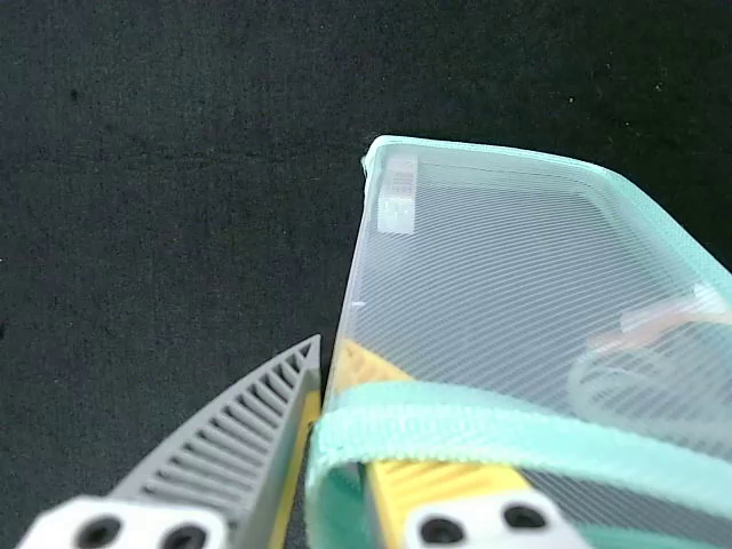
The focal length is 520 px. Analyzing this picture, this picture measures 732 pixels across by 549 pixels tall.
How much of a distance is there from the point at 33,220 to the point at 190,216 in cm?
10.7

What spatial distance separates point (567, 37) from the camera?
0.947ft

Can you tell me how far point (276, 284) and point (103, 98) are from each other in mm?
166

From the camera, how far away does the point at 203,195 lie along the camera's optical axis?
0.315 m

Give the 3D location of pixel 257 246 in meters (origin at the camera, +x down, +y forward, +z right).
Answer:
(-0.013, 0.307, -0.063)

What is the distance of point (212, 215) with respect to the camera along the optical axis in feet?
1.026

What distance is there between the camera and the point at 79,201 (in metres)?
0.327

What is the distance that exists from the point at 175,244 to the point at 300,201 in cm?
8.1

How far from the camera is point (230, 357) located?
305 mm

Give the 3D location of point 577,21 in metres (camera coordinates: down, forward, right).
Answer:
(-0.137, 0.288, 0.118)

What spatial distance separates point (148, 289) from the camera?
0.316 metres

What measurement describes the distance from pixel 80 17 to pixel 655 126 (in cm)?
35.9

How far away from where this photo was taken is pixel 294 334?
30.1 cm

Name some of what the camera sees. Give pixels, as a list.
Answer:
- pouch [515,297]

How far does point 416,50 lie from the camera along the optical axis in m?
0.302
